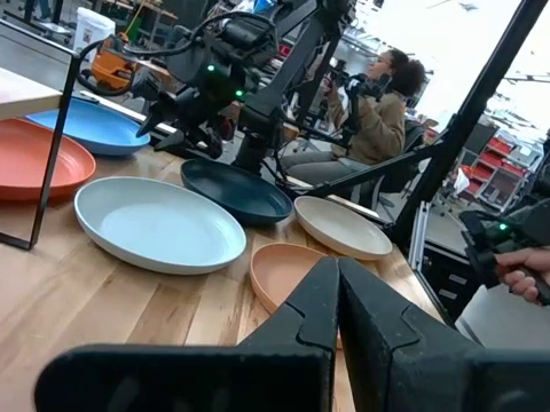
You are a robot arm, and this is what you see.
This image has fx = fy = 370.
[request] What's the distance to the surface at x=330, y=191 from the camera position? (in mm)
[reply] 769 millimetres
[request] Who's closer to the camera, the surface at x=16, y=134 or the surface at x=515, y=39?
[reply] the surface at x=16, y=134
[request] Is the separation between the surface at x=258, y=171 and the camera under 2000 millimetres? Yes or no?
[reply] yes
